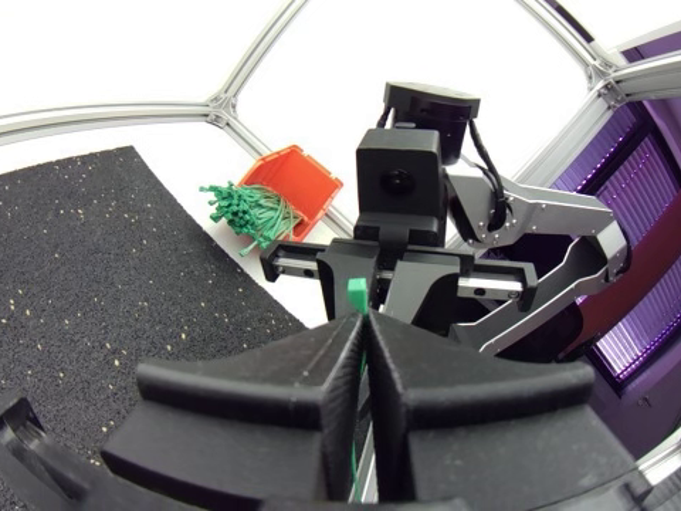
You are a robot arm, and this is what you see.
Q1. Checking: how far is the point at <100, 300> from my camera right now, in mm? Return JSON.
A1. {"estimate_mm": 275}

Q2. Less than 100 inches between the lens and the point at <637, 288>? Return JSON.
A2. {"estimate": true}

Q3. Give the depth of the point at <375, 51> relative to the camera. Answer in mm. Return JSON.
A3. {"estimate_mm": 647}

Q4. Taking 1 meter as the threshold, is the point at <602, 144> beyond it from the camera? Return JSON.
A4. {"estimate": true}

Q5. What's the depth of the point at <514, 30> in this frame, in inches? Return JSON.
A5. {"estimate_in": 21.0}

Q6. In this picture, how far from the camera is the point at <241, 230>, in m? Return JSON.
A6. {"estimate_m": 0.439}

